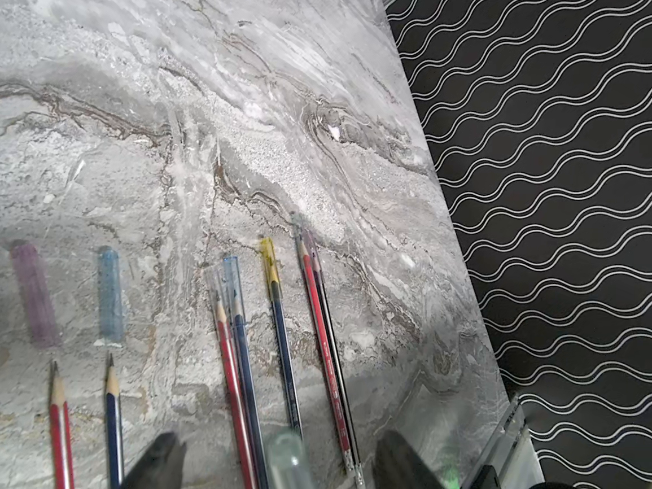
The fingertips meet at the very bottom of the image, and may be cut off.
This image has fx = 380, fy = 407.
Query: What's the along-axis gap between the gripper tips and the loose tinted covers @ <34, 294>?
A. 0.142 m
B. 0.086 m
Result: B.
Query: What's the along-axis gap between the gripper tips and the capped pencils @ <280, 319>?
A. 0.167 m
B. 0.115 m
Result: A.
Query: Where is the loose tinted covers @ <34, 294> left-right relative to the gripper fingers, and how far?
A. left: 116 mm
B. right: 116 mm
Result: A.
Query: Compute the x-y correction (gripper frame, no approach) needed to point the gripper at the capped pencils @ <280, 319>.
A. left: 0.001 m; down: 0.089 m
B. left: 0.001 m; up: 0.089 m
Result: A.
